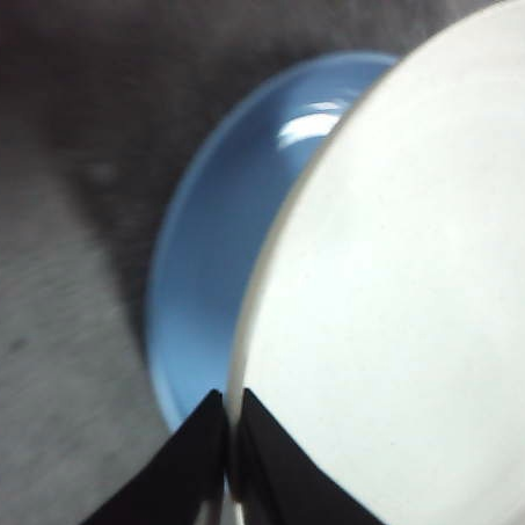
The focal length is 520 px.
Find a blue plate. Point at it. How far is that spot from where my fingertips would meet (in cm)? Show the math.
Where the fingertips would meet: at (236, 405), depth ≈ 12.3 cm
Blue plate: at (224, 242), depth ≈ 22.2 cm
Ahead = object depth − fingertip depth = 22.2 − 12.3 = 9.9 cm
Right of the fingertips ≈ -0.4 cm
Down from the fingertips ≈ -4.5 cm
Distance = √(ahead² + right² + down²) = √(9.9² + (-0.4)² + (-4.5)²) = 10.9 cm
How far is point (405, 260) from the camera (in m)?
0.15
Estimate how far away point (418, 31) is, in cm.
25.7
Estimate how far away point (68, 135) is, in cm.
19.2
